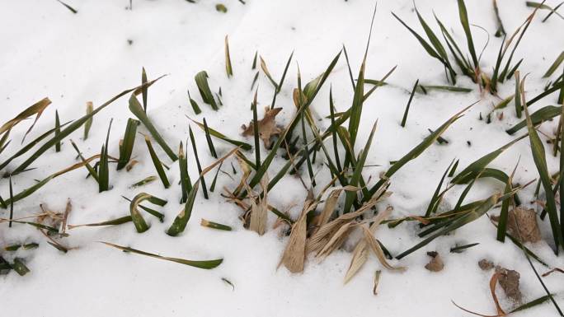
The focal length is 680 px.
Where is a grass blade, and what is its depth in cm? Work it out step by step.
Pixel: (172, 259)
Opposite edges: (100, 241), (217, 266)
Span in pixels = √((217 - 100)² + (266 - 241)²) = 120 px
Physical span ≈ 8.8 cm
Depth = focal length · physical span / span in pixels = 680 · 8.8 / 120 = 49.9 cm
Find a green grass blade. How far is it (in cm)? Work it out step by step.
Pixel: (290, 128)
Opposite edges: (237, 193), (340, 52)
Span in pixels = √((340 - 237)² + (193 - 52)²) = 175 px
Physical span ≈ 13.3 cm
Depth = focal length · physical span / span in pixels = 680 · 13.3 / 175 = 51.7 cm
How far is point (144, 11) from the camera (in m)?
0.669
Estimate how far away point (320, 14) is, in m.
0.639
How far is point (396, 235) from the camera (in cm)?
52.2
